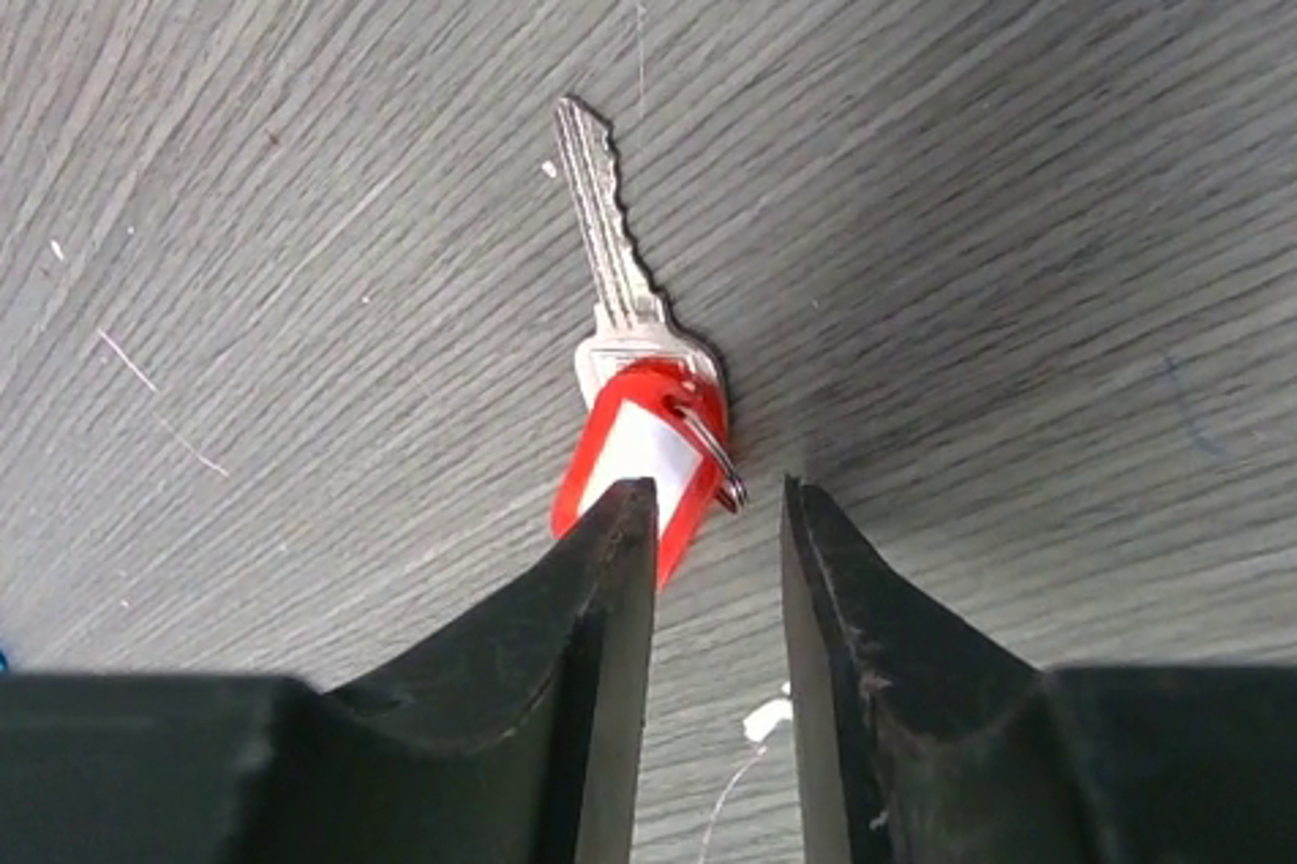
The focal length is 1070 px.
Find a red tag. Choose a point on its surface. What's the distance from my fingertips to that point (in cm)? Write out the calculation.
Where the fingertips would meet: pixel (716, 506), depth ≈ 14.9 cm
Red tag: pixel (641, 434), depth ≈ 15.4 cm
Ahead = object depth − fingertip depth = 15.4 − 14.9 = 0.5 cm
Right of the fingertips ≈ -1.1 cm
Down from the fingertips ≈ -1.0 cm
Distance = √(ahead² + right² + down²) = √(0.5² + (-1.1)² + (-1.0)²) = 1.6 cm
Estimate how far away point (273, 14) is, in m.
0.154
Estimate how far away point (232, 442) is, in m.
0.210
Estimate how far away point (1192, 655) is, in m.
0.134
